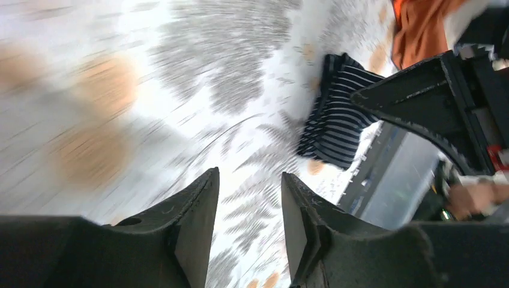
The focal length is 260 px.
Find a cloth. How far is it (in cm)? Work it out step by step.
Position in the image: (338, 120)
Endpoints: (328, 163), (359, 63)
Span in the image = sqrt((359 - 328)^2 + (163 - 63)^2) = 105 px
Physical span: about 10.7 cm
Depth = focal length * physical span / span in the image = 260 * 10.7 / 105 = 26.5 cm
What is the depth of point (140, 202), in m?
0.174
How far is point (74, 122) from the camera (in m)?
0.133
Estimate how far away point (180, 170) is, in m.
0.187
